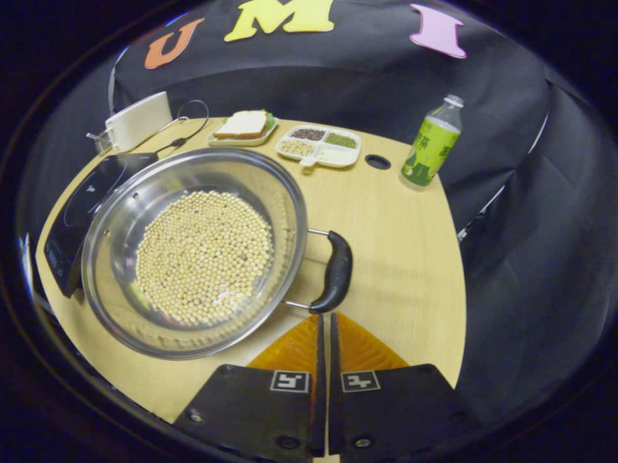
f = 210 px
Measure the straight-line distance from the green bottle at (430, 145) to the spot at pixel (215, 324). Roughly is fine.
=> Around 40 centimeters.
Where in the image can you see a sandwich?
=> (242, 125)
